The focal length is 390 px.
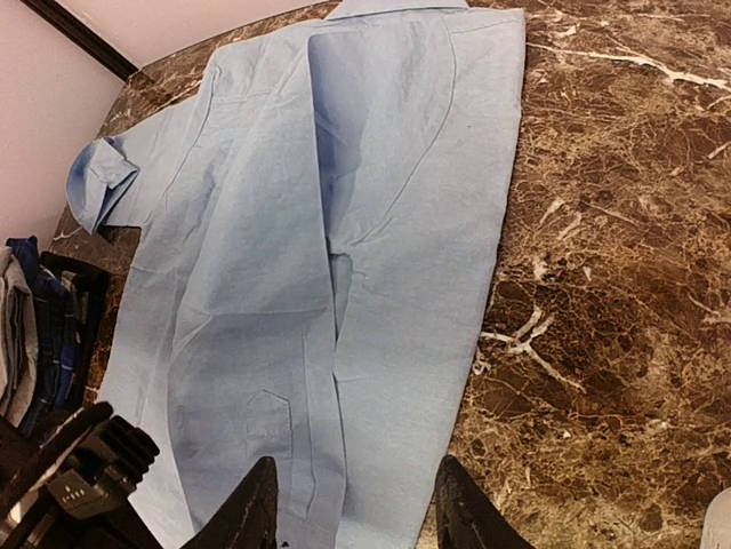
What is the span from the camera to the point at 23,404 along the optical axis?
0.304 m

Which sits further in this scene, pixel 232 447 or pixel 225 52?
pixel 225 52

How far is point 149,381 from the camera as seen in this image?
0.324 meters

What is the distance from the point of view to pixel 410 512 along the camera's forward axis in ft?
0.663

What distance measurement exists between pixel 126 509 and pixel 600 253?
12.02 inches

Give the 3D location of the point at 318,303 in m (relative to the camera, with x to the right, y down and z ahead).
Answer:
(-0.025, 0.019, 0.268)

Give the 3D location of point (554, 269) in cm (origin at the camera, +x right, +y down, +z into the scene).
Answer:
(12.1, -0.4, 21.7)

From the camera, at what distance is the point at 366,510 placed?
21.2 cm

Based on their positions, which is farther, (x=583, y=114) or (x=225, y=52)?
(x=225, y=52)

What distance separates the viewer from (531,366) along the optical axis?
0.206m

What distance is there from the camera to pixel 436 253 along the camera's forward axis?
0.245 meters

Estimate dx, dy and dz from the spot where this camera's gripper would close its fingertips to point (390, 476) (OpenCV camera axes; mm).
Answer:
(21, 69, 120)

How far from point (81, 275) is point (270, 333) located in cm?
29.4

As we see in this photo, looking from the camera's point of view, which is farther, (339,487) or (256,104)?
(256,104)

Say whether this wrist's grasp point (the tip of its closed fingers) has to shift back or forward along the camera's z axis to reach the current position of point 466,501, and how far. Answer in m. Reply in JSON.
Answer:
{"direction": "back", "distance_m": 0.024}

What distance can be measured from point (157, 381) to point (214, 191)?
18.7 centimetres

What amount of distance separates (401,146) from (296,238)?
4.04 inches

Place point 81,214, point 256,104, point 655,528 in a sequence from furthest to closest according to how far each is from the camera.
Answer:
point 81,214
point 256,104
point 655,528

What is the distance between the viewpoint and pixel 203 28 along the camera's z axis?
0.522 m

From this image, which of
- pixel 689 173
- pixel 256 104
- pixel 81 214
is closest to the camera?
pixel 689 173

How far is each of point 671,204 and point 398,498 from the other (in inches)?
9.98

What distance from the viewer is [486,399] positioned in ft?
0.693

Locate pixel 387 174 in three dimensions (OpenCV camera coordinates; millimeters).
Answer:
(24, -73, 275)

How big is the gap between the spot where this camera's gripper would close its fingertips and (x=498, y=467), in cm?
14.3

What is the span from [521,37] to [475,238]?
7.22 inches

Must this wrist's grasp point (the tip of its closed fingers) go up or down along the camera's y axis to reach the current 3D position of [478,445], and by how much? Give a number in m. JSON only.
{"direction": "down", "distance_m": 0.046}

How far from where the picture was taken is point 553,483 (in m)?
0.180
